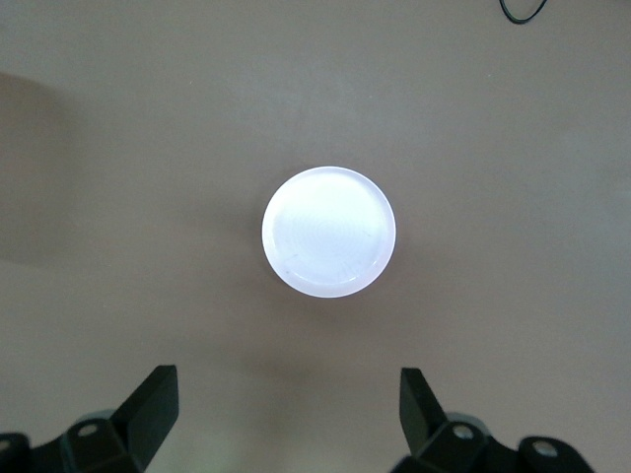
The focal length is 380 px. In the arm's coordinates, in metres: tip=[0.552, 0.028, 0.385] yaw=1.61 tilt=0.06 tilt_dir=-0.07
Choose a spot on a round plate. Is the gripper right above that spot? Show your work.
Round plate: at (329, 231)
Spot straight below the gripper: (309, 233)
Error right in the picture ~ 0.029 m
Error up in the picture ~ 0.003 m
Picture right, in the arm's axes = (cos(yaw), sin(yaw)) = (cos(1.61), sin(1.61)) = (-0.039, 0.999)
Picture up, in the arm's axes = (-sin(yaw), cos(yaw)) = (-0.999, -0.039)
Move = error right * picture right + error up * picture up = 0.029 * (-0.039, 0.999) + 0.003 * (-0.999, -0.039) = (-0.004, 0.029) m
Goal = tip + move = (0.552, 0.028) + (-0.004, 0.029) = (0.548, 0.057) m
Length of the move = sqrt((-0.004)**2 + 0.029**2) = 0.029 m
Lined up (within 0.02 m)? 0.029 >= 0.02, so no
